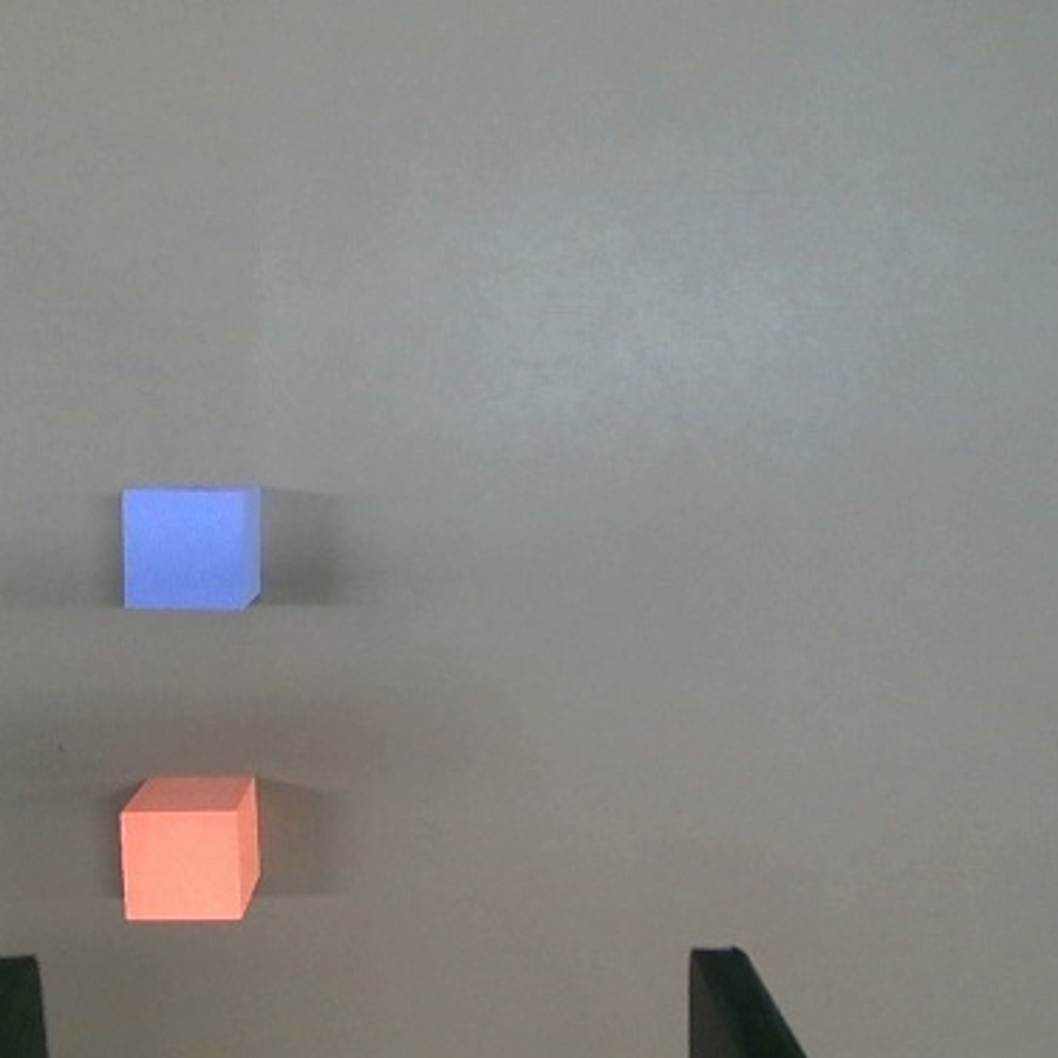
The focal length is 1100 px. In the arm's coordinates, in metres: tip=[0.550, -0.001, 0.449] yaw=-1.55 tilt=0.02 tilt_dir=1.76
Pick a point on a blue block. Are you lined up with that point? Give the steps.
Blue block: at (190, 538)
Where the gripper would land: (430, 582)
Gap right in the picture ≈ -0.118 m
Gap up in the picture ≈ 0.032 m
Picture right, in the arm's axes = (cos(yaw), sin(yaw)) = (cos(-1.55), sin(-1.55)) = (0.021, -1.000)
Picture up, in the arm's axes = (-sin(yaw), cos(yaw)) = (1.000, 0.021)
Move = gap right · picture right + gap up · picture up = -0.118 · (0.021, -1.000) + 0.032 · (1.000, 0.021) = (0.030, 0.119) m
Goal = tip + move = (0.550, -0.001) + (0.030, 0.119) = (0.580, 0.118) m
Length of the move = √(0.030² + 0.119²) = 0.123 m
Lined up (within 0.02 m)? 0.123 ≥ 0.02, so no
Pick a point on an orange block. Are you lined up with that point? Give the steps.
Orange block: at (185, 824)
Where the gripper would land: (430, 582)
Gap right in the picture ≈ -0.129 m
Gap up in the picture ≈ -0.118 m
Picture right, in the arm's axes = (cos(yaw), sin(yaw)) = (cos(-1.55), sin(-1.55)) = (0.021, -1.000)
Picture up, in the arm's axes = (-sin(yaw), cos(yaw)) = (1.000, 0.021)
Move = gap right · picture right + gap up · picture up = -0.129 · (0.021, -1.000) + (-0.118) · (1.000, 0.021) = (-0.121, 0.127) m
Goal = tip + move = (0.550, -0.001) + (-0.121, 0.127) = (0.429, 0.126) m
Length of the move = √((-0.121)² + 0.127²) = 0.175 m
Lined up (within 0.02 m)? 0.175 ≥ 0.02, so no
